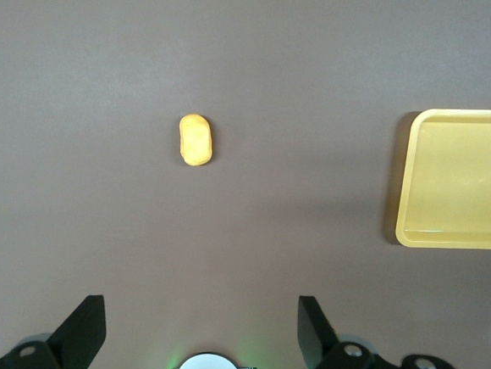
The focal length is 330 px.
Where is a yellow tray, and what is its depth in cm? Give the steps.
Pixel: (444, 206)
Endpoints: (443, 109), (443, 247)
Span in the image = 247 − 109 = 138 px
Real span ≈ 26.0 cm
Distance = focal length × real span ÷ span in the image = 330 × 26.0 ÷ 138 = 62.2 cm
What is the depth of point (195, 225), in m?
0.663
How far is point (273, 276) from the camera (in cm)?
68.0
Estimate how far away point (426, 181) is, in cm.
62.1
